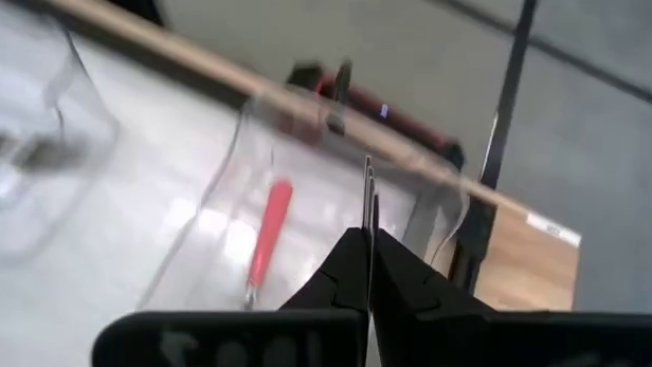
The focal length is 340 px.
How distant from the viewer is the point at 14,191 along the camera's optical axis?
0.289m

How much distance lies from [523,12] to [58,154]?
5.488ft

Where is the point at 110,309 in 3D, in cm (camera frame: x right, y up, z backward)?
(-17.2, -10.1, -27.6)

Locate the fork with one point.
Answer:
[369,199]

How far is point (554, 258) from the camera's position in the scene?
0.351m

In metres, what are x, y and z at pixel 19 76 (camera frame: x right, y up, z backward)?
(-0.278, 0.097, -0.317)

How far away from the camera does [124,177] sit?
0.308 meters

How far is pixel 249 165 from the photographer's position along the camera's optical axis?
325 mm

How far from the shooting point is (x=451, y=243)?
32.1cm

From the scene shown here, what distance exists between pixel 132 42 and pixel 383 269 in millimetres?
367

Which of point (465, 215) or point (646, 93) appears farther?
point (646, 93)

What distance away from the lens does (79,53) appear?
0.328m

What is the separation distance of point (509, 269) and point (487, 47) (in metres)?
1.230

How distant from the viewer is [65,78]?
0.321 m

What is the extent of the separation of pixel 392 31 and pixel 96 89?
3.668ft

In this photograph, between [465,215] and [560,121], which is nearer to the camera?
[465,215]

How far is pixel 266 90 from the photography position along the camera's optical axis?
1.089 feet

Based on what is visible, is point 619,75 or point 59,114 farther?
point 619,75
